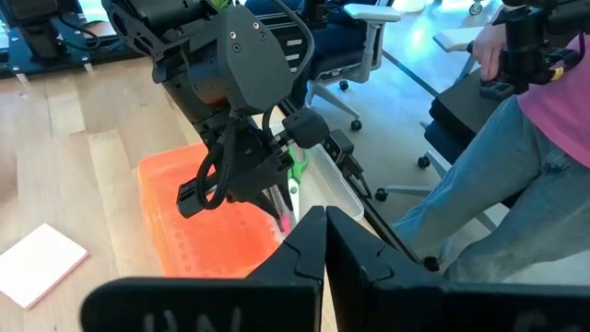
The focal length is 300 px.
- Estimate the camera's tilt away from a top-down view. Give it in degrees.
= 41
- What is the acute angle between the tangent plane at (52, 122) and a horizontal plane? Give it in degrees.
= 0
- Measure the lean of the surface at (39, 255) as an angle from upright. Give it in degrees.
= 89
